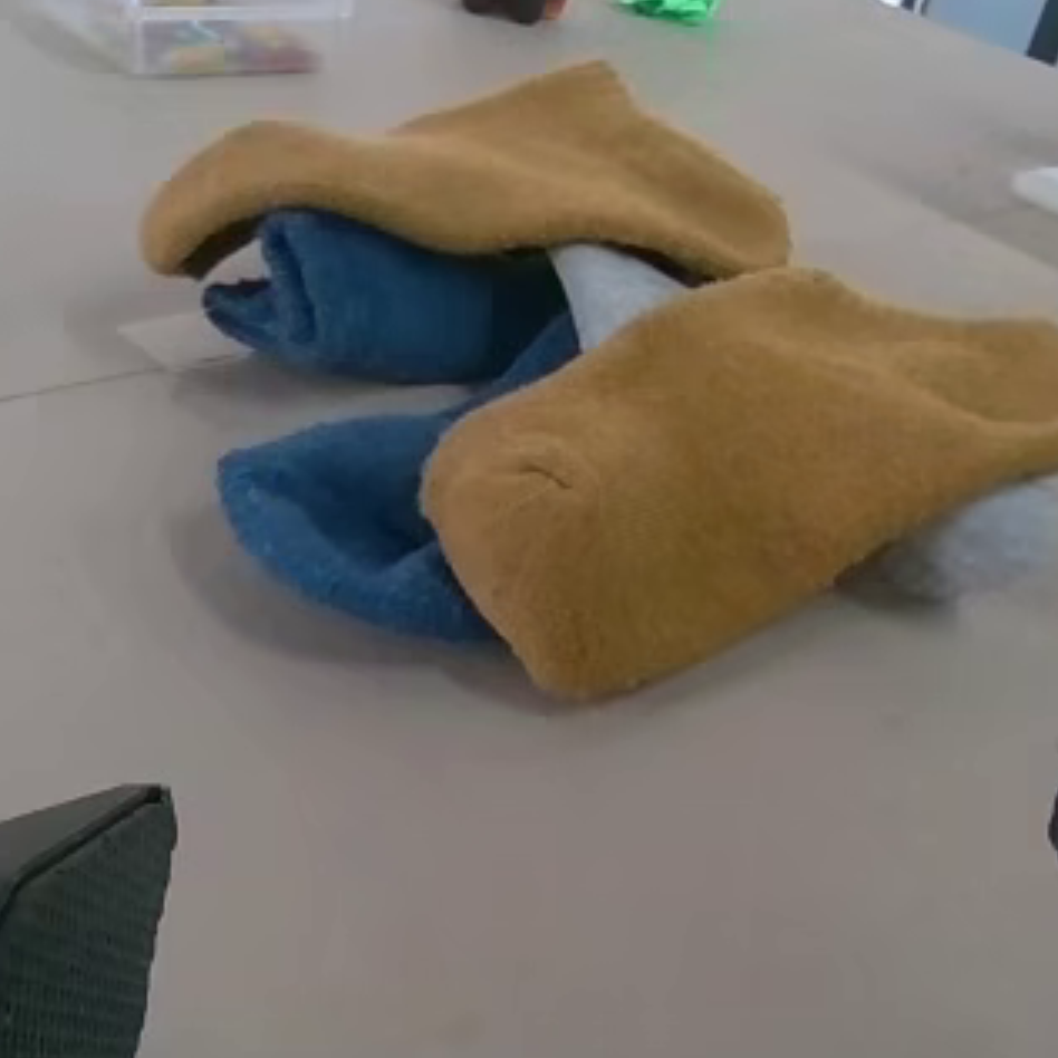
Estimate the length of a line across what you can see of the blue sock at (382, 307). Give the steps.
Real size ≈ 3.3 cm
Opposite edges: (369, 376), (396, 238)
Size in pixels = sqrt((396 - 369)^2 + (376 - 238)^2) = 141 px
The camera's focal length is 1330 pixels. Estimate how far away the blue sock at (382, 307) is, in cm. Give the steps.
Distance from the camera = focal length * real size / size in pixels = 1330 * 3.3 / 141 = 31.1 cm
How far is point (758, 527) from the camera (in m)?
0.263
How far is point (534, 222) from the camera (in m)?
0.320
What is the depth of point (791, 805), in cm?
23.4
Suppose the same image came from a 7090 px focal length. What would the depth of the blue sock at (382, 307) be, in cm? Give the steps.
Distance from the camera = focal length * real size / size in pixels = 7090 * 3.3 / 141 = 165.9 cm
